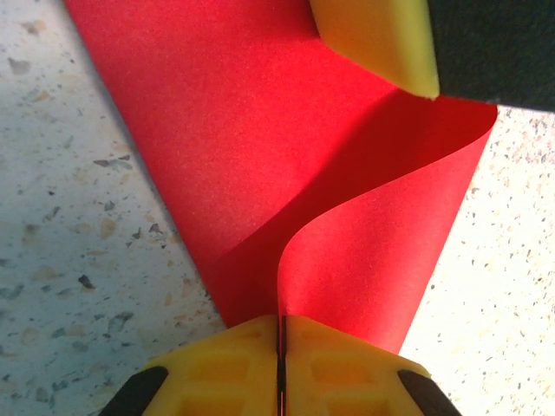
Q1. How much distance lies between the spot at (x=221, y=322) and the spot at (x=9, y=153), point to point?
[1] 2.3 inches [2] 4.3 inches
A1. 1

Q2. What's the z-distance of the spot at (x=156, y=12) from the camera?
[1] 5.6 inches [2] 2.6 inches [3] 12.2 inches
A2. 2

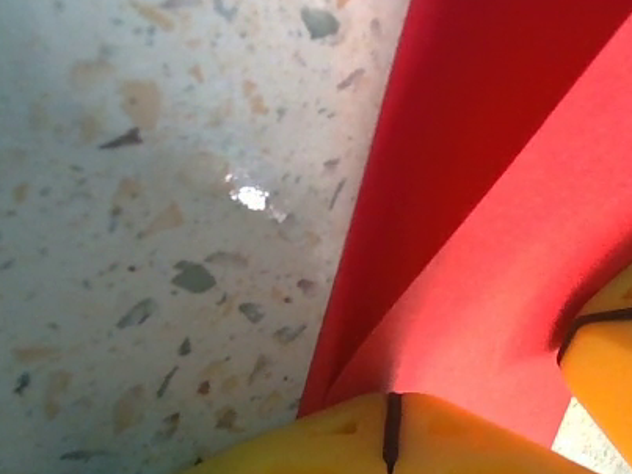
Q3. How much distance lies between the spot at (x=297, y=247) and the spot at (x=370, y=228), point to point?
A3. 0.4 inches.

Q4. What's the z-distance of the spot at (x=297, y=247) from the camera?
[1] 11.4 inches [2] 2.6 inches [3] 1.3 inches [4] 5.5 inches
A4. 2

